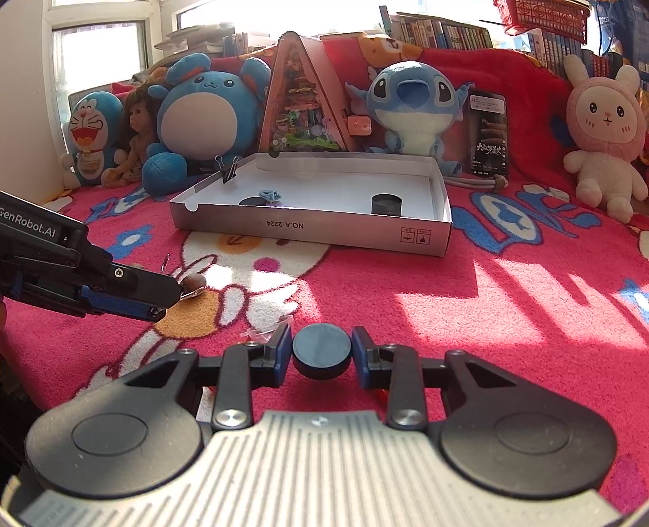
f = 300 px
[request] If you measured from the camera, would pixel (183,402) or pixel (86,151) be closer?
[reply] pixel (183,402)
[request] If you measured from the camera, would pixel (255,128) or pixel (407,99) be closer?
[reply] pixel (407,99)
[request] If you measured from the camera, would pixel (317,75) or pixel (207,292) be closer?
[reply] pixel (207,292)
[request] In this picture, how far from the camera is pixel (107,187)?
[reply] around 54.6 centimeters
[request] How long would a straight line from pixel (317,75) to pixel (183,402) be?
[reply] around 47.4 centimeters
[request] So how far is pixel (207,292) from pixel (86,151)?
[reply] around 63.6 centimeters
